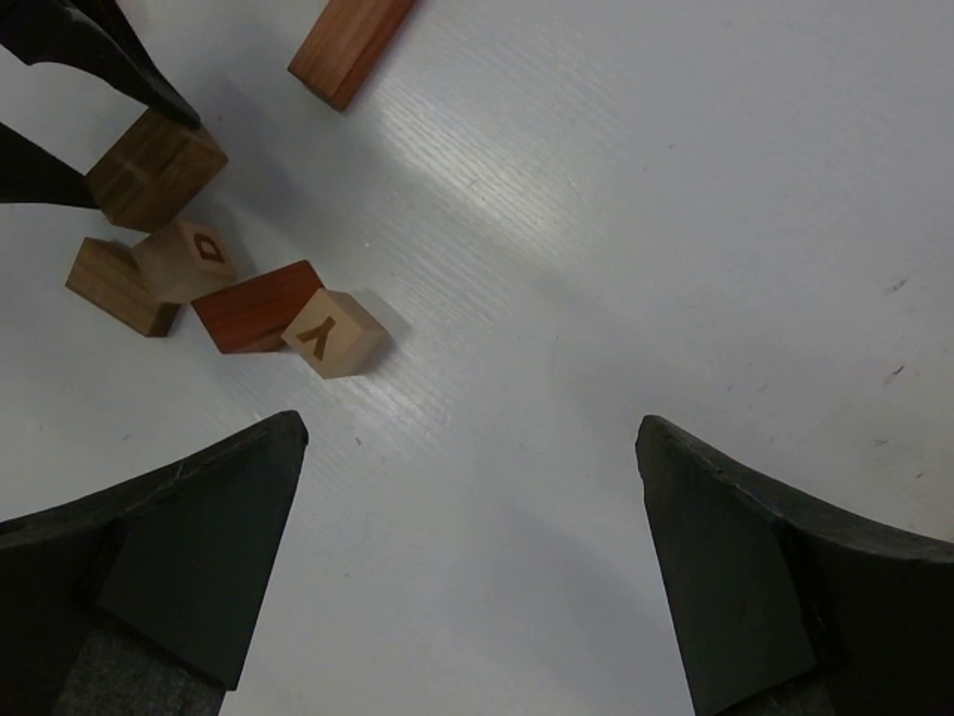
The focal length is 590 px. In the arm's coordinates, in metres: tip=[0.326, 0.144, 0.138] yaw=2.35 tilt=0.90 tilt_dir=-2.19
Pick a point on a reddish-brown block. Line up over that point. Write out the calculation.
Reddish-brown block: at (246, 316)
Spot straight below the gripper: (538, 396)
Gap right in the image ≈ -0.131 m
Gap up in the image ≈ 0.037 m
Image right, in the arm's axes = (cos(yaw), sin(yaw)) = (cos(2.35), sin(2.35)) = (-0.703, 0.711)
Image up, in the arm's axes = (-sin(yaw), cos(yaw)) = (-0.711, -0.703)
Move = gap right * image right + gap up * image up = -0.131 * (-0.703, 0.711) + 0.037 * (-0.711, -0.703) = (0.066, -0.119) m
Goal = tip + move = (0.326, 0.144) + (0.066, -0.119) = (0.392, 0.025) m
Distance to move = sqrt(0.066^2 + (-0.119)^2) = 0.136 m
Lined up before the move (within 0.02 m)? 0.136 >= 0.02, so no
